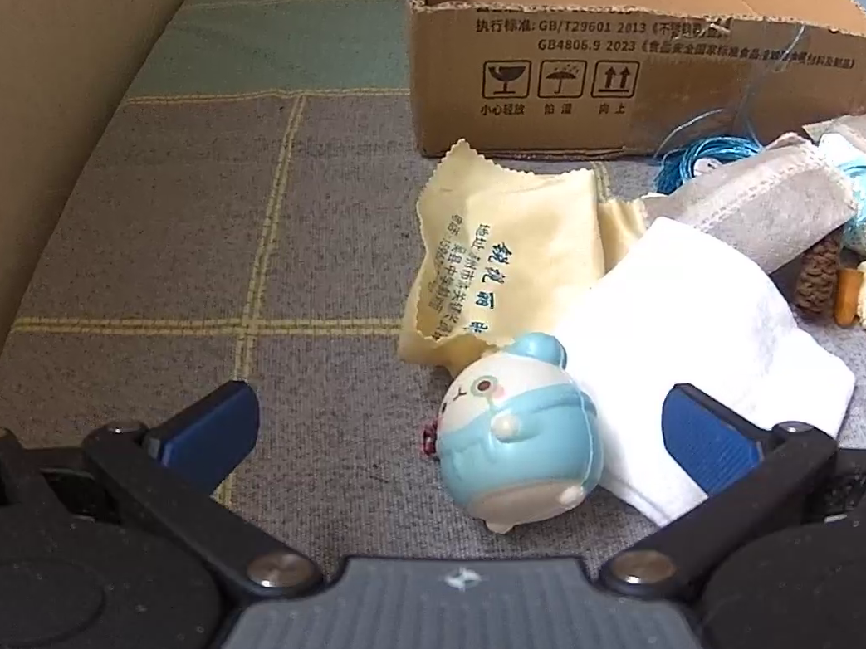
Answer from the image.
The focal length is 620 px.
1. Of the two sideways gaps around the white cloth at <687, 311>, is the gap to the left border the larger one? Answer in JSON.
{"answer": "yes"}
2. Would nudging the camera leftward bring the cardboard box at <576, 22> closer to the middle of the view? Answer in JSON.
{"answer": "no"}
